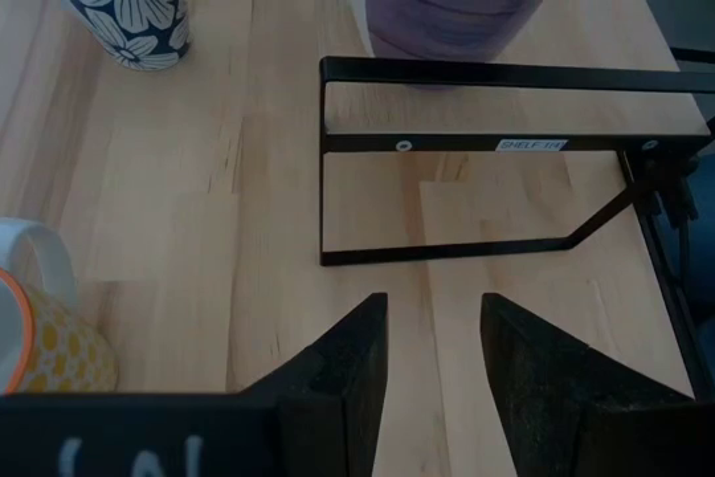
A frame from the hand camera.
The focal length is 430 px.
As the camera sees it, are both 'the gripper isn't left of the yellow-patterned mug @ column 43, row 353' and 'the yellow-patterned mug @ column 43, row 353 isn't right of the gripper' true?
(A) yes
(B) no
A
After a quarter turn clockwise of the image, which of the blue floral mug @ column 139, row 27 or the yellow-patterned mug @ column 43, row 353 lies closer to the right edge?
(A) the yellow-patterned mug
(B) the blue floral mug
B
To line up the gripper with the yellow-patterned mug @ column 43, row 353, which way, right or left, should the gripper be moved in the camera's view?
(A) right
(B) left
B
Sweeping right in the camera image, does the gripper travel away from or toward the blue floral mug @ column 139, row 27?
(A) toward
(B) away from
B
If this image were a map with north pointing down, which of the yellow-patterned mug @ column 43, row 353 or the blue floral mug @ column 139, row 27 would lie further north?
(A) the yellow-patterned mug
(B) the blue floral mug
A
